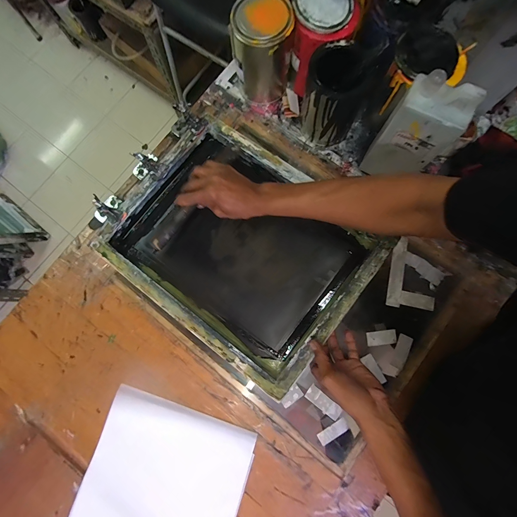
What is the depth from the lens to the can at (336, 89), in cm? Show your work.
Opposite edges: (345, 43), (327, 147)
Physical size across the line of sight: about 20.0 cm
Size in pixels = sqrt((345 - 327)^2 + (147 - 43)^2) = 106 px
Focal length: about 280 px
Distance from the camera = focal length * physical size / size in pixels = 280 * 20.0 / 106 = 52.8 cm
